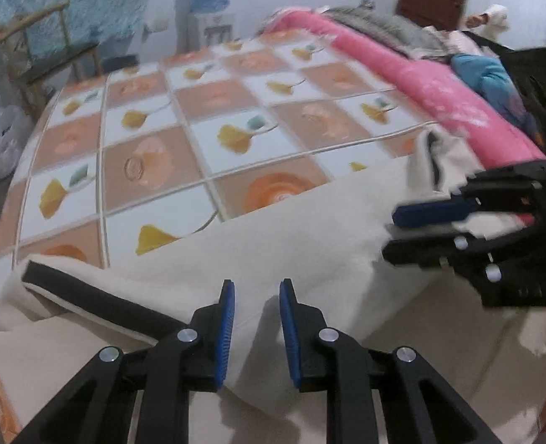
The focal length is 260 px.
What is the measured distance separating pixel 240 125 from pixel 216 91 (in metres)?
0.091

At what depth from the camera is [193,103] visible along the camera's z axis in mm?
285

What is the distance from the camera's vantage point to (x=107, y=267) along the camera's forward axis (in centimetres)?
15.2

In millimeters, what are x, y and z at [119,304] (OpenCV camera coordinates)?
(-75, 41, 105)

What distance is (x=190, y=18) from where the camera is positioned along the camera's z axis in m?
1.306

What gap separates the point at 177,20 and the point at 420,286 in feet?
6.738

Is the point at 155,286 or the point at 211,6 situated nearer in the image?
the point at 155,286

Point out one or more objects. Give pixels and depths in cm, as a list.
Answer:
- bed (154,125): 25.3 cm

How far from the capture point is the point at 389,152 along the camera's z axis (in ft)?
0.859

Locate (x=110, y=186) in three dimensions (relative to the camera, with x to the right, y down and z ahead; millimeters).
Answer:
(-146, -33, 197)

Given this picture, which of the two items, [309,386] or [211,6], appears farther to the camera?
[211,6]

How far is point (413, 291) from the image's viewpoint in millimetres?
142

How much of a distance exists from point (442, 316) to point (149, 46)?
206.2cm

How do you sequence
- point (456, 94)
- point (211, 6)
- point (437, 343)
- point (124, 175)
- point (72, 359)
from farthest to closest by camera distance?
point (211, 6), point (456, 94), point (124, 175), point (437, 343), point (72, 359)

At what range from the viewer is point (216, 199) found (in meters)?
0.199

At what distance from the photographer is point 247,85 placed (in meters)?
0.323

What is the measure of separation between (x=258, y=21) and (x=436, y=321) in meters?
2.134

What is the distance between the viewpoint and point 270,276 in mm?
132
